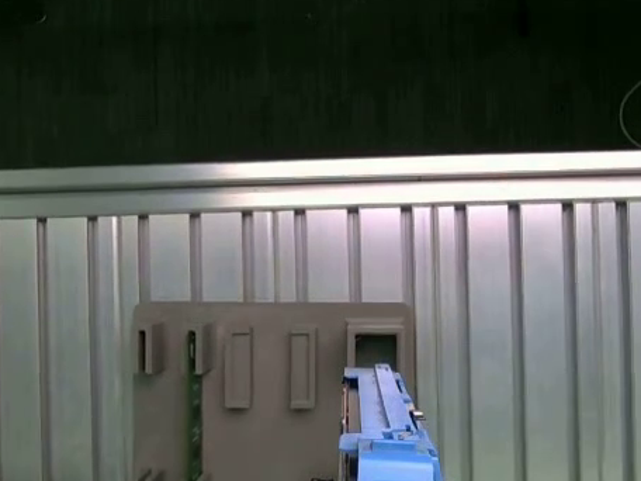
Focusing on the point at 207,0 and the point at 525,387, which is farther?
the point at 207,0

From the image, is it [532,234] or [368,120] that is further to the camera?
[368,120]

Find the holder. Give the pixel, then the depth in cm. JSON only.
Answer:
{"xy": [267, 401], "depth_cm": 40.2}

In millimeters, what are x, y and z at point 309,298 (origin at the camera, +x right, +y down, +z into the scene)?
(-7, 44, 413)

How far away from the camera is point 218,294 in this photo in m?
0.419

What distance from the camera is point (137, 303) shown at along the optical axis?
1.390ft

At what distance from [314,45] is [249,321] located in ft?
3.244

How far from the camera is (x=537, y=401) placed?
1.304ft

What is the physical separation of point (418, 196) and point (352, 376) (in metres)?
0.205

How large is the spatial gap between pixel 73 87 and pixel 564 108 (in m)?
1.105

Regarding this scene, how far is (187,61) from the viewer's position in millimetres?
1283

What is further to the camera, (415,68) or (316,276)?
(415,68)

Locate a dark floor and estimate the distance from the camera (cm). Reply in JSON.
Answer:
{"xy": [182, 49], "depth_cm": 128.5}

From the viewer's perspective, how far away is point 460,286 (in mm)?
408

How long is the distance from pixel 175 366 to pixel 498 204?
26.7 cm

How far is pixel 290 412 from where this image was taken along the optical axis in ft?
1.314

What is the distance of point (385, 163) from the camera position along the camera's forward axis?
41.5 cm

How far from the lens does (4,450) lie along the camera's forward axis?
426 mm

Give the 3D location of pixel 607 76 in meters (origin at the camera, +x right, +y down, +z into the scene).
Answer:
(0.641, -0.365, 1.216)

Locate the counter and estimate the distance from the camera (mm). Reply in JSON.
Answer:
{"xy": [603, 373], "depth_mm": 395}
